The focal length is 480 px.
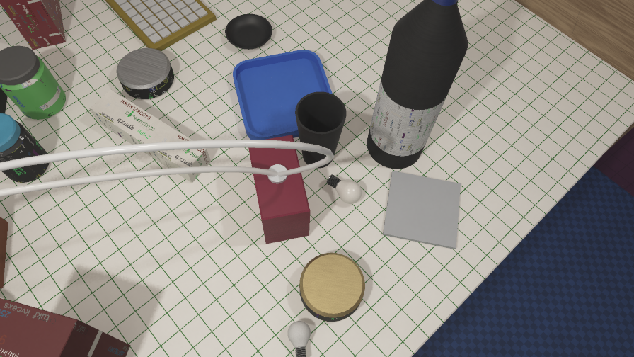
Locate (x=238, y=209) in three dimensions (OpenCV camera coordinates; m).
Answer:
(-0.115, 0.045, 0.698)

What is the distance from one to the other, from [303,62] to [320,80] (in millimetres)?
47

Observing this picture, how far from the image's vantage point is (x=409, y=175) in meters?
0.726

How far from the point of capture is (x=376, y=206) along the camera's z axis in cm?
70.7

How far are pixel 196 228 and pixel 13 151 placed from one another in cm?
26.2

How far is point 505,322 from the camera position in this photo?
4.420ft

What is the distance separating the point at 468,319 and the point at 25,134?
1.168 meters

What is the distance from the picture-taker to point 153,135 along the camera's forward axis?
70.4 centimetres

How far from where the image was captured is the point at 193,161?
2.253ft

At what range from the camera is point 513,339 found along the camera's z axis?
52.22 inches

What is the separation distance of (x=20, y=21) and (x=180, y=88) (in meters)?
0.271

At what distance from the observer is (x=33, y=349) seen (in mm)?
449

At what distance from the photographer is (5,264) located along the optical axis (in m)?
0.650

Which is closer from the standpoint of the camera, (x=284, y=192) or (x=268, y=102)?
(x=284, y=192)

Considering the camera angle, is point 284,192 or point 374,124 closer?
point 284,192

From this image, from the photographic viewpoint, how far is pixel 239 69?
31.62 inches

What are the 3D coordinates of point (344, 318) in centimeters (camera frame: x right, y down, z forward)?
(3.6, 18.2, 62.3)

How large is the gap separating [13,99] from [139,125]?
0.626ft

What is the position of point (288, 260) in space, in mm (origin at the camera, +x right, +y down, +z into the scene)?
(-40, 113, 665)

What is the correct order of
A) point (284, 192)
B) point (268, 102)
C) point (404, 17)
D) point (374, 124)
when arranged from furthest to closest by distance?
point (268, 102) > point (374, 124) > point (284, 192) > point (404, 17)

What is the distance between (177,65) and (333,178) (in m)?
0.345

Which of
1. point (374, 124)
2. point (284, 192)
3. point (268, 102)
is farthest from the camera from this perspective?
point (268, 102)

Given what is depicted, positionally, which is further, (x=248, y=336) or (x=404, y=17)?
(x=248, y=336)
